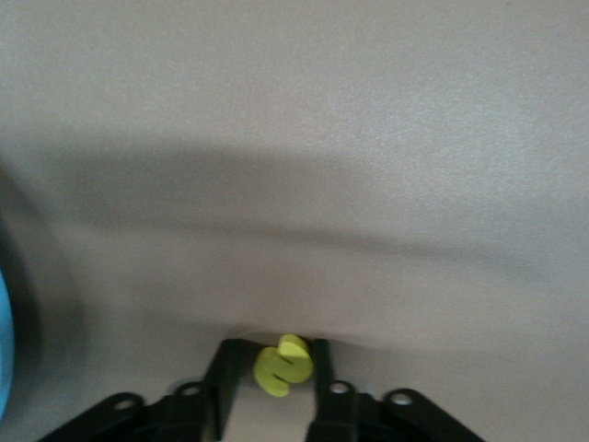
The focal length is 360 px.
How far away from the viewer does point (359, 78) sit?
0.14 metres

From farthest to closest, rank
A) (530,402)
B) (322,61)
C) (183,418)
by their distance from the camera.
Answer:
(530,402)
(322,61)
(183,418)

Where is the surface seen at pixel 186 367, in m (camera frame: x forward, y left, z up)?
(0.158, 0.049, -0.063)

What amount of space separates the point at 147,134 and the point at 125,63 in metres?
0.03

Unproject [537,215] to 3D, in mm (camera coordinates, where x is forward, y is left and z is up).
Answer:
(145, -98, 4)

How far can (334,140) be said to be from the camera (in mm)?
139

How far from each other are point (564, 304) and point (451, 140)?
0.09 metres

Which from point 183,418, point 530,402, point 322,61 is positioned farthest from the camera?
point 530,402

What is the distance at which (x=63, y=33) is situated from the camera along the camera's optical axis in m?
0.13

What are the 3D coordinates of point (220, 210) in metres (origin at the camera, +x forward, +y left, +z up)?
(0.144, 0.031, 0.006)

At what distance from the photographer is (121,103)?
13.7 cm

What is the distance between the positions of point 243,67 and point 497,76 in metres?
0.10

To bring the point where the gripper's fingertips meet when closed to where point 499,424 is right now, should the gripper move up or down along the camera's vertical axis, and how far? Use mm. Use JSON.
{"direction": "down", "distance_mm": 29}

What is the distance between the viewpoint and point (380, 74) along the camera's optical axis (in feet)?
0.44

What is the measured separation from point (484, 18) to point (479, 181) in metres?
0.06

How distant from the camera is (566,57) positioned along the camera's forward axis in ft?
0.44

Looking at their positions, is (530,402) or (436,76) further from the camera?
(530,402)

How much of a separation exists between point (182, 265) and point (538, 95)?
6.15 inches

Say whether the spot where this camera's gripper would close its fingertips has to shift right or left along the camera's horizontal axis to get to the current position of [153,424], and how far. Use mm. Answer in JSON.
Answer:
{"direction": "left", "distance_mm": 33}

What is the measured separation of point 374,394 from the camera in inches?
6.31

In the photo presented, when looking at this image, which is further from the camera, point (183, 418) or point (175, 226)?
point (175, 226)

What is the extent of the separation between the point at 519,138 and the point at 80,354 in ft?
0.67

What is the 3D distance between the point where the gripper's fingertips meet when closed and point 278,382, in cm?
1.3

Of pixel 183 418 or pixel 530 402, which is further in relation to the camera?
pixel 530 402

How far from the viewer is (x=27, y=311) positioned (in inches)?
5.95

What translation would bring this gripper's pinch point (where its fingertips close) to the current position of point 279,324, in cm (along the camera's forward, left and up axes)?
(-1.0, -0.3, 1.9)

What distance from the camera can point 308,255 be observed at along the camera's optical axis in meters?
0.15
